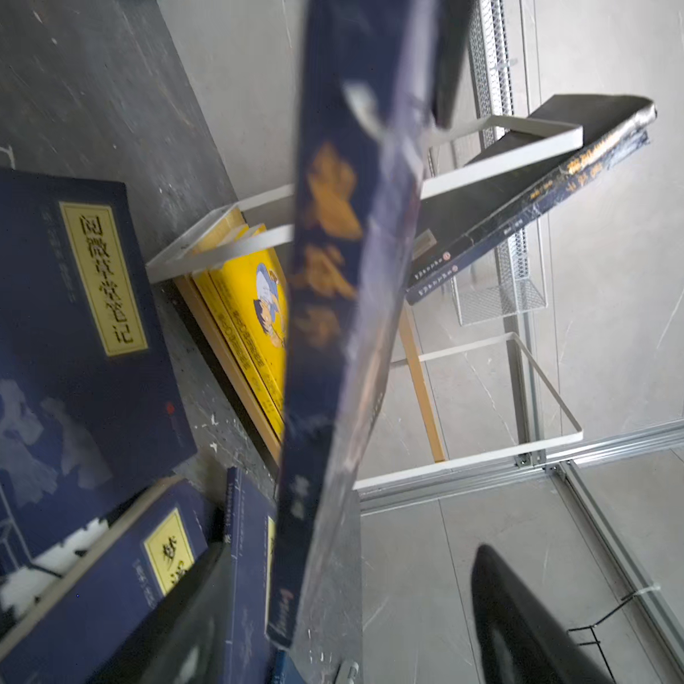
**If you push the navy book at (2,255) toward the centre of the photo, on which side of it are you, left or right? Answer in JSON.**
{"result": "left"}

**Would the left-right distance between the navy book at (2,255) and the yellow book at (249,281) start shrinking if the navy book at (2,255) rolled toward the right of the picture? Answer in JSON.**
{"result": "yes"}

